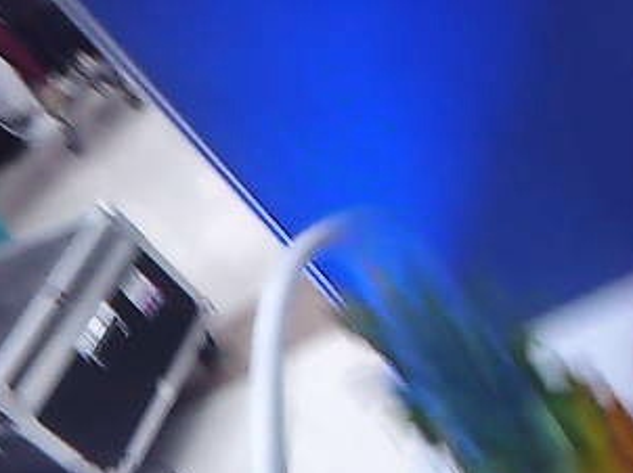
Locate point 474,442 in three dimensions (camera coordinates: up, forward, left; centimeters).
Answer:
(-9.0, 40.6, -6.9)

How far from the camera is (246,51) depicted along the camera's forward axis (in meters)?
0.53

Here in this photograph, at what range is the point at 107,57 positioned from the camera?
539 millimetres

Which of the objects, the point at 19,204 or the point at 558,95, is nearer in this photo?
the point at 558,95

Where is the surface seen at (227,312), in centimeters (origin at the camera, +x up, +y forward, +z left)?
(-19.3, 239.9, 22.3)

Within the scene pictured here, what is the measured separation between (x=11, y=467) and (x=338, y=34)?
1.72m

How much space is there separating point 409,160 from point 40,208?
3704mm

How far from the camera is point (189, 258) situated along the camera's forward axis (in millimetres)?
2790

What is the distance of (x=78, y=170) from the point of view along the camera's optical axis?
13.460 ft

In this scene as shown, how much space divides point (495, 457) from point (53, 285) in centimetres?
175.8

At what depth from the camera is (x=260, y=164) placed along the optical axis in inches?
22.66

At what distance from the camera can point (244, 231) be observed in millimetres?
2696

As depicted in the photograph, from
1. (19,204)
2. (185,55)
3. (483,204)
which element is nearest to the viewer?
(185,55)

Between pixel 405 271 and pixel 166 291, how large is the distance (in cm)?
192.2

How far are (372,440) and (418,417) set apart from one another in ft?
4.45

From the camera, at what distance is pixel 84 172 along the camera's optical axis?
13.257 feet

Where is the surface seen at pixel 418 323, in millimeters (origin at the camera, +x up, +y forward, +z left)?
(-37, 404, -43)

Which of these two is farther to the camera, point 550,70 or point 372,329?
point 550,70

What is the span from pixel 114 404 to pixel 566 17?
1721mm

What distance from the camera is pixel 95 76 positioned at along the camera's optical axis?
14.383 feet

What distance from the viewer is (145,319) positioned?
221.5 centimetres

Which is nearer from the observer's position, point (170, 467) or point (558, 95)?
point (558, 95)

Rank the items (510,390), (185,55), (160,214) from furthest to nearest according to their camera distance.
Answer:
1. (160,214)
2. (185,55)
3. (510,390)
